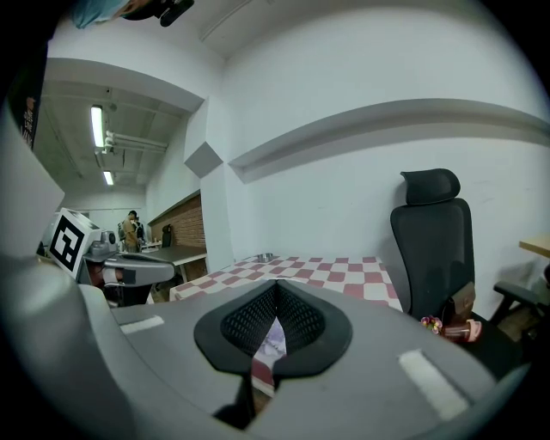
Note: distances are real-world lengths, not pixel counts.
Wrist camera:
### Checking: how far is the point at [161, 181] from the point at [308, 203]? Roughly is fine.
3.15 m.

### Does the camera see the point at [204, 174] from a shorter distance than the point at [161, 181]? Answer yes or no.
Yes.

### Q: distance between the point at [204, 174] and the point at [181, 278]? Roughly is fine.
2.24 m.

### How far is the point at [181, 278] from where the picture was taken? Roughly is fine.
2.08 m.

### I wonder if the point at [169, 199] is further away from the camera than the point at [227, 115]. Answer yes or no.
Yes.

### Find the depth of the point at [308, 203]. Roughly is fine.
0.78 m.

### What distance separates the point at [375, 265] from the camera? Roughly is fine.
0.46 m.

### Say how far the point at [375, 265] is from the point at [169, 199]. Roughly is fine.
2.76 m.

